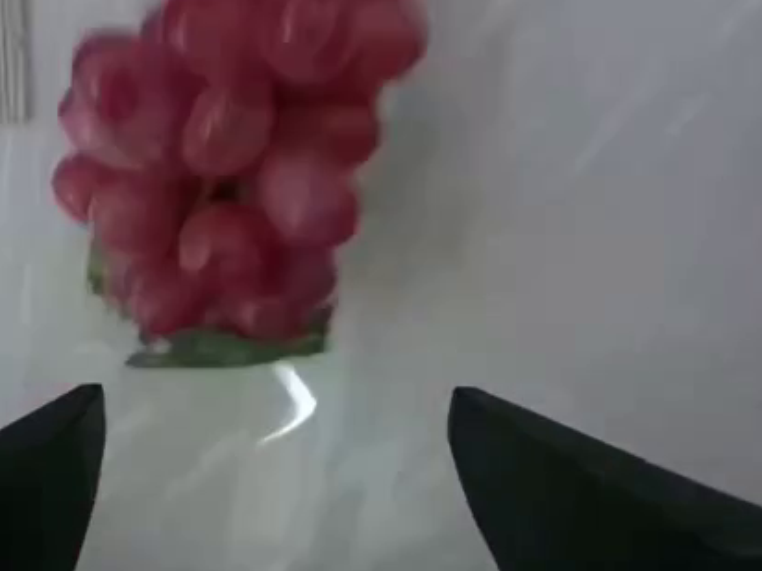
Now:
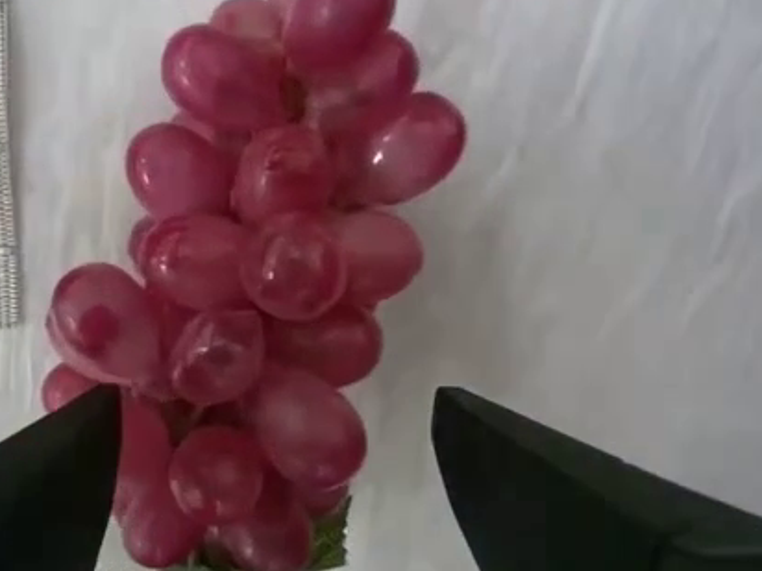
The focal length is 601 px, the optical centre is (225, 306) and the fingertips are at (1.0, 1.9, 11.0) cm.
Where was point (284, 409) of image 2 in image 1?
[288, 182]
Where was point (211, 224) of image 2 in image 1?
out of view
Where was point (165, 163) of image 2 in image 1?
out of view
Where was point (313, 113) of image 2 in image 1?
out of view
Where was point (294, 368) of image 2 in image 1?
[299, 146]
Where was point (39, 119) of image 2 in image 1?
out of view
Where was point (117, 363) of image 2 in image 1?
[132, 135]
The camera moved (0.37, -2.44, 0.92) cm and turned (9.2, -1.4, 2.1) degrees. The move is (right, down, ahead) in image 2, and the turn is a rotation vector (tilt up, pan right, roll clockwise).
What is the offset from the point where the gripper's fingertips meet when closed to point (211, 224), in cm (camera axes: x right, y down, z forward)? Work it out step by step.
In image 1: out of view, so can't triangulate
Depth ≈ 9.1 cm
Right of the camera = (x − centre x) × depth ÷ focal length = (211 − 225) × 9.1 ÷ 601 = -0.2 cm
Down from the camera = (y − centre y) × depth ÷ focal length = (224 − 306) × 9.1 ÷ 601 = -1.2 cm
From the fingertips = (right, down, depth) − fingertips = (-0.2, -1.2, 9.1) − (1.0, 1.9, 11.0) = (-1.2, -3.1, -1.9) cm
Is that point where the fingertips would close? no
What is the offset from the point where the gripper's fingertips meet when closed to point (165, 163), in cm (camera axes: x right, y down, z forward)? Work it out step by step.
In image 1: out of view, so can't triangulate
Depth ≈ 9.9 cm
Right of the camera = (x − centre x) × depth ÷ focal length = (165 − 225) × 9.9 ÷ 601 = -1.0 cm
Down from the camera = (y − centre y) × depth ÷ focal length = (163 − 306) × 9.9 ÷ 601 = -2.4 cm
From the fingertips = (right, down, depth) − fingertips = (-1.0, -2.4, 9.9) − (1.0, 1.9, 11.0) = (-2.0, -4.3, -1.1) cm
Is that point where the fingertips would close? no
